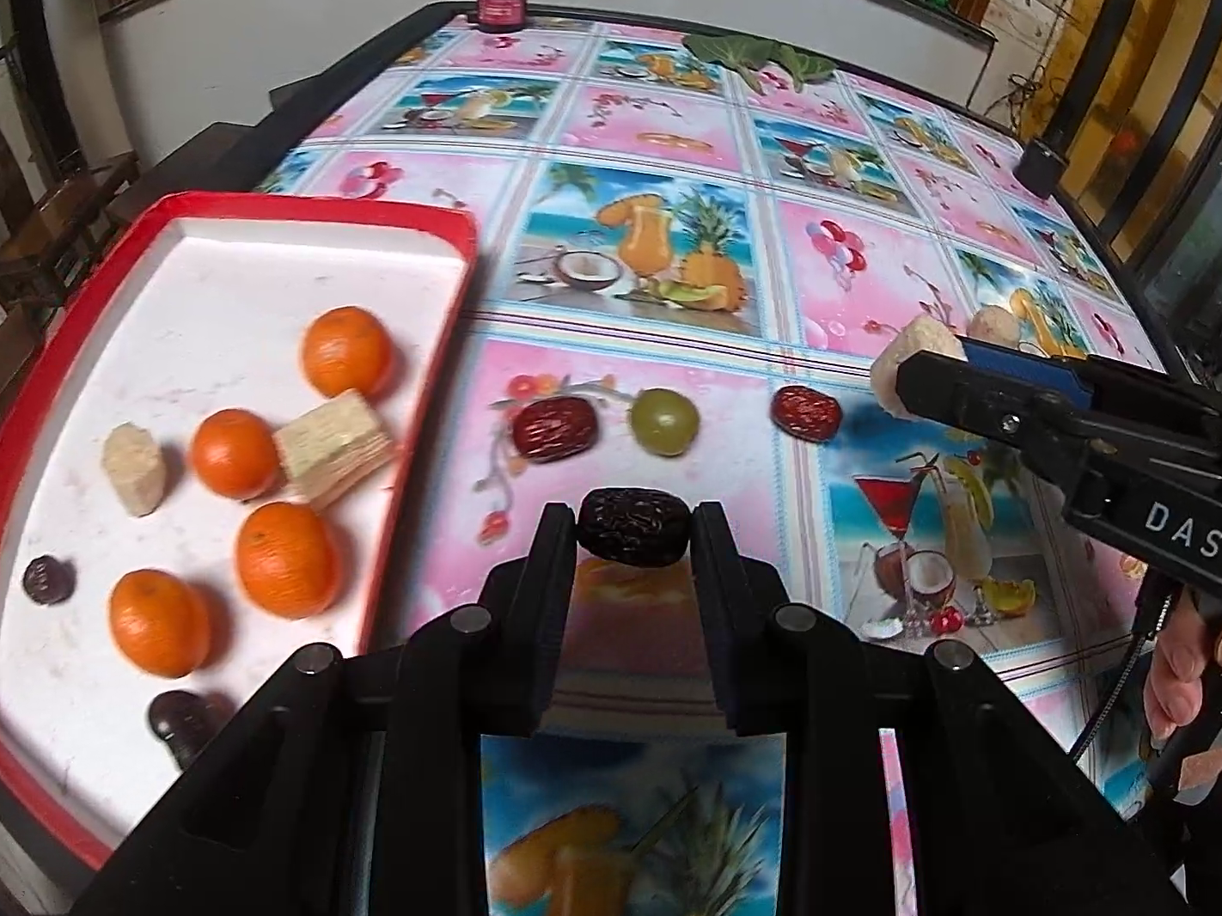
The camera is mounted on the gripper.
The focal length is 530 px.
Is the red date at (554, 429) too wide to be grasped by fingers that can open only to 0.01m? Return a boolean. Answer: true
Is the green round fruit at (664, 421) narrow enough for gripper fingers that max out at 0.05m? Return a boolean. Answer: true
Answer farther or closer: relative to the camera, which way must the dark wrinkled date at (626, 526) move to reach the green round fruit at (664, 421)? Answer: farther
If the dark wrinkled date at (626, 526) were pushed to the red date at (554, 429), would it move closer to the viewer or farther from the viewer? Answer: farther
